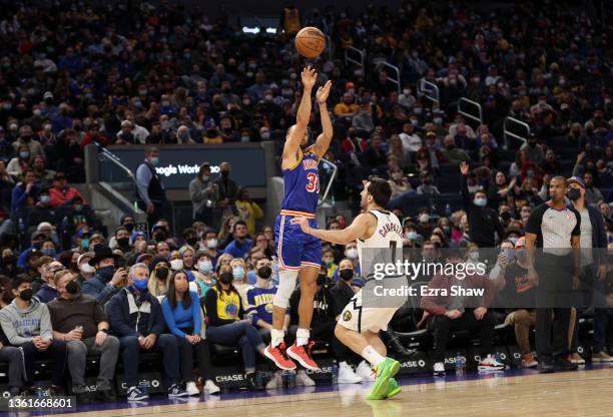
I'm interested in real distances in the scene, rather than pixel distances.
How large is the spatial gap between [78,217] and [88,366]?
4966 mm

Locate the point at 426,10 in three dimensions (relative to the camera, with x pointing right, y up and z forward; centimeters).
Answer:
(346, 573, 3100)

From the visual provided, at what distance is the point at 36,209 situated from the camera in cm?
1708

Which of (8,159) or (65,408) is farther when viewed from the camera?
(8,159)

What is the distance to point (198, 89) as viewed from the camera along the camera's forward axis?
23.6 m

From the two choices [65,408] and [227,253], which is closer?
[65,408]

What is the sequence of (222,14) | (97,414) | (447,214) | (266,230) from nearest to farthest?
1. (97,414)
2. (266,230)
3. (447,214)
4. (222,14)

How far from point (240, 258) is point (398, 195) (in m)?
4.87

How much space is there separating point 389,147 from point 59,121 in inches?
261

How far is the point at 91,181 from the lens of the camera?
19281 mm

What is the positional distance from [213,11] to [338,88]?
6128 millimetres

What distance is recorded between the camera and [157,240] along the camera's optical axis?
16.5 m

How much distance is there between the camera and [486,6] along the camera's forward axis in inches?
1342

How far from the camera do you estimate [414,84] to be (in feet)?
89.1

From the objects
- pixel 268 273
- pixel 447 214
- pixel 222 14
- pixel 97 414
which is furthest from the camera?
pixel 222 14

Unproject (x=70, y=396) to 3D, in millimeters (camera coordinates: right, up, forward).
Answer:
(-2746, -2186, 12469)

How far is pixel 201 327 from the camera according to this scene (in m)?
13.2

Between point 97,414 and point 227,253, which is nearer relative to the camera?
point 97,414

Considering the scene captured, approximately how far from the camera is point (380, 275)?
10.6 m

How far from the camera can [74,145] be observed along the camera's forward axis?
19.5 m

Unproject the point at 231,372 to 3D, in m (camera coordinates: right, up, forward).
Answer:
(-0.93, -2.05, 13.41)

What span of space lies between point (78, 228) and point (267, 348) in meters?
6.59

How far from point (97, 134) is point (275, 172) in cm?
351
